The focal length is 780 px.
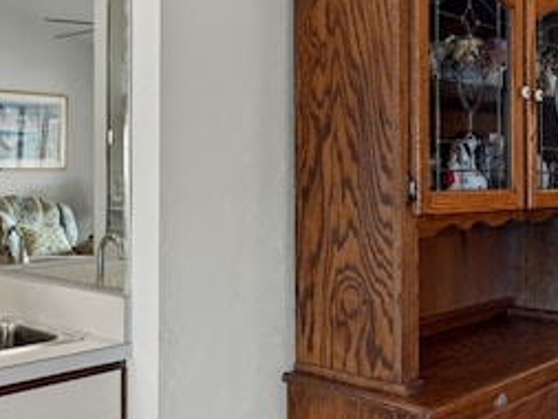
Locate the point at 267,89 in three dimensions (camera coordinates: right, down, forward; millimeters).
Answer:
(-29, -298, 1906)

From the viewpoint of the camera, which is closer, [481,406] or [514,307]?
[481,406]

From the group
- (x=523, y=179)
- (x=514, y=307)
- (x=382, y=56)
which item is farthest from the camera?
(x=514, y=307)

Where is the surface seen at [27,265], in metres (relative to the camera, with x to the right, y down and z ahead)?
(-0.69, 0.15, 2.11)

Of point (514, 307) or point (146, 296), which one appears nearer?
point (146, 296)

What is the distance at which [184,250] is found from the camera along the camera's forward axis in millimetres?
1739

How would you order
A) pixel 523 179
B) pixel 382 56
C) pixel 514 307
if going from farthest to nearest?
pixel 514 307, pixel 523 179, pixel 382 56

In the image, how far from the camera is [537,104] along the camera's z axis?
208 cm

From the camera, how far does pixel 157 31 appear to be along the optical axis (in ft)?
5.50

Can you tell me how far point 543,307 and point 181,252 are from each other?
4.79 ft

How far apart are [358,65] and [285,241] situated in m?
0.49

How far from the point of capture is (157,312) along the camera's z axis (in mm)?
1694

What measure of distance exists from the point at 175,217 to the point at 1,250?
2.28ft

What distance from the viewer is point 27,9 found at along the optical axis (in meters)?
2.12

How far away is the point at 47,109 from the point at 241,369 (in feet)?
2.89

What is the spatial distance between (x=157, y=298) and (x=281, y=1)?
0.80 metres

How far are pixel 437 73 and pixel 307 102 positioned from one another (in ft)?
1.04

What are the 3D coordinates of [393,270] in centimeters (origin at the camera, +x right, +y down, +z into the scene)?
(25, 13, 170)

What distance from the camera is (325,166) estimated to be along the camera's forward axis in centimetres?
185

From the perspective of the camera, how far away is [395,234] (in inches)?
66.7

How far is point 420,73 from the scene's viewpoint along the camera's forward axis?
1703 mm

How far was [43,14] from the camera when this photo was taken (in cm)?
209
